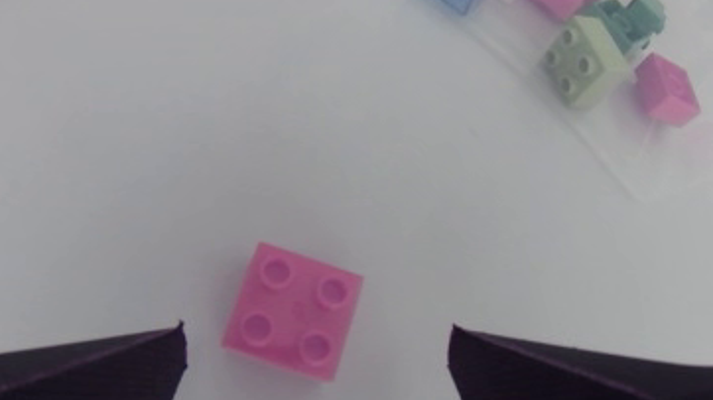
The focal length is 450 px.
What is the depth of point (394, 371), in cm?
13.5
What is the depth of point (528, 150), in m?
0.172
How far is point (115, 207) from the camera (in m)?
0.140
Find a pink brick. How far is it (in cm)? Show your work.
Location: (290, 322)
Opposite edges: (242, 294), (346, 329)
Span in pixels = √((346 - 242)² + (329 - 294)²) = 110 px
Real span ≈ 3.0 cm
Distance = focal length × real span / span in pixels = 450 × 3.0 / 110 = 12.3 cm
